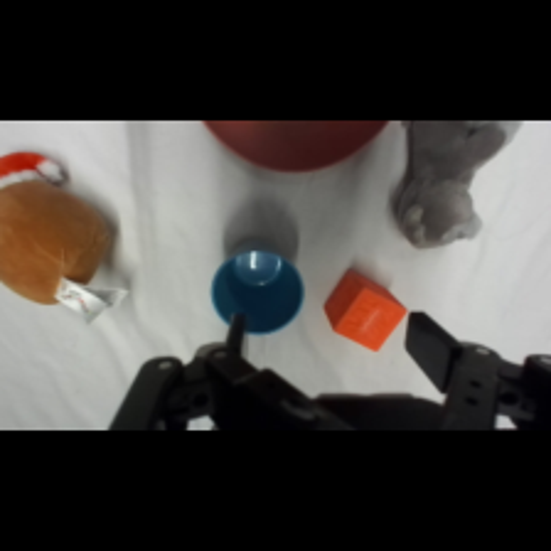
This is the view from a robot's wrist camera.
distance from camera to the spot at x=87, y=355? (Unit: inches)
About 14.3 in.
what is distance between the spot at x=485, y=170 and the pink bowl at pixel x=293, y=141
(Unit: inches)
About 7.9 in.
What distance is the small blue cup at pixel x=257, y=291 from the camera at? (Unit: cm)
About 33.1 cm.
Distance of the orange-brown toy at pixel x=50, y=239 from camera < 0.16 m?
No.
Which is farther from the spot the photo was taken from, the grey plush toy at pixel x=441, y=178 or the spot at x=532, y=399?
The grey plush toy at pixel x=441, y=178.
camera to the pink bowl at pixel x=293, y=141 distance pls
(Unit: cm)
About 27.5 cm.
